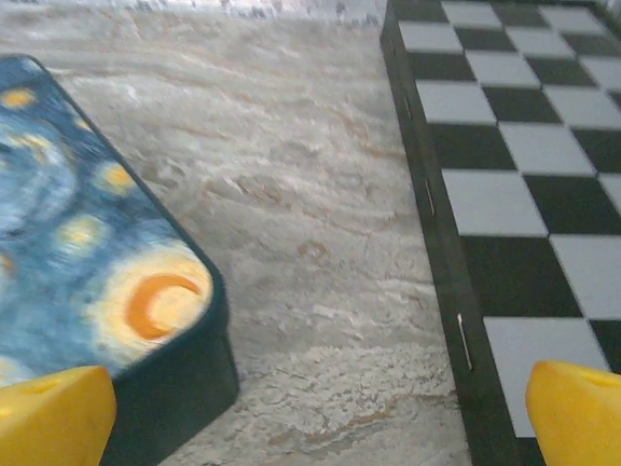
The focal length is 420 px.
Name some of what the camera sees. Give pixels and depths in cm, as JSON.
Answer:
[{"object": "black-and-white checkerboard", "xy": [532, 172], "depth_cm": 20.6}, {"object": "box", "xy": [68, 258], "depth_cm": 12.3}]

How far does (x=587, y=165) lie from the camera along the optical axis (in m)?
0.21

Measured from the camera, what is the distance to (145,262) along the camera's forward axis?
12.3 cm

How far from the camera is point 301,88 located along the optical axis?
1.038 feet

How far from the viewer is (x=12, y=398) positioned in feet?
0.25

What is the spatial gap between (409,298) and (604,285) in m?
0.08

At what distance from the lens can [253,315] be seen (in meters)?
0.20

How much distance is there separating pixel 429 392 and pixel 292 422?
2.30 inches

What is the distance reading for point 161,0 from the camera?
414 millimetres

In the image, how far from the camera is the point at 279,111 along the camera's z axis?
29.7cm

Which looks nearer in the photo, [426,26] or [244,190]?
[244,190]

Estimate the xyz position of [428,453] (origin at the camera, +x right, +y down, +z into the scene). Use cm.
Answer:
(4.6, 8.5, 16.2)

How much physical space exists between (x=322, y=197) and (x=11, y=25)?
0.33m

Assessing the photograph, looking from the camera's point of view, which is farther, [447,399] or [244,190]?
[244,190]

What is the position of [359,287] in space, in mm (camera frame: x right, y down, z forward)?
(24, 27, 208)

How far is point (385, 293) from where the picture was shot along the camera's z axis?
0.21 metres

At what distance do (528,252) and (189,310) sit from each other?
0.455 feet
